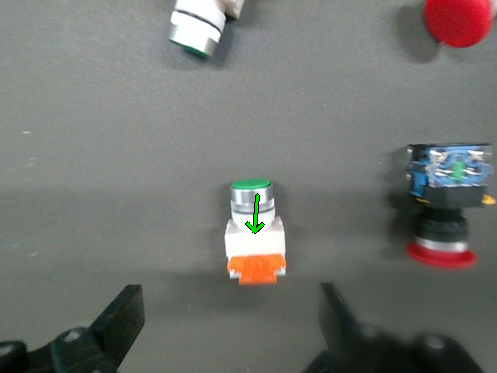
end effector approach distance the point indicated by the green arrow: 2.3 centimeters
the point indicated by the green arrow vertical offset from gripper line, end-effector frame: 3.5 centimeters up
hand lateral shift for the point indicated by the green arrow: 1.2 centimeters to the right
